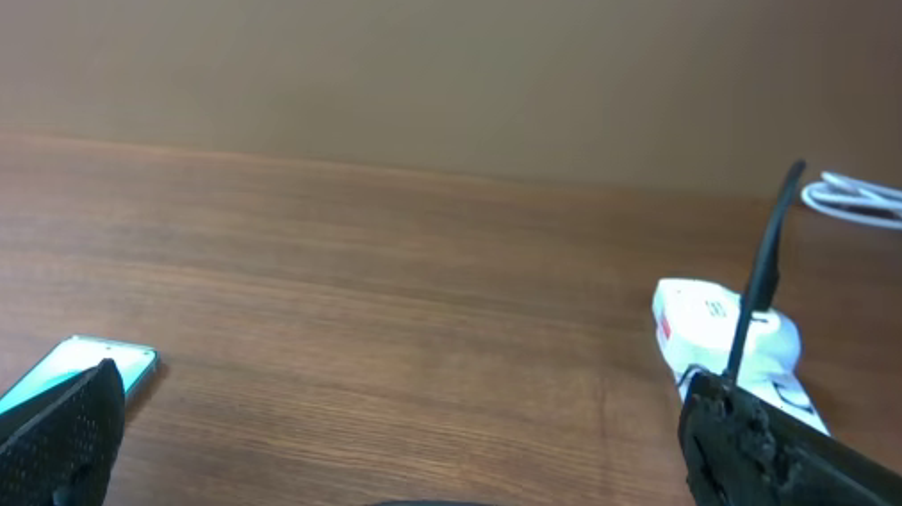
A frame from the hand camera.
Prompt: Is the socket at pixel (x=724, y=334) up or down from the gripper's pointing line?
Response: down

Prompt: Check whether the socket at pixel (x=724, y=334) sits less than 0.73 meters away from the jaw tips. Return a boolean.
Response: true

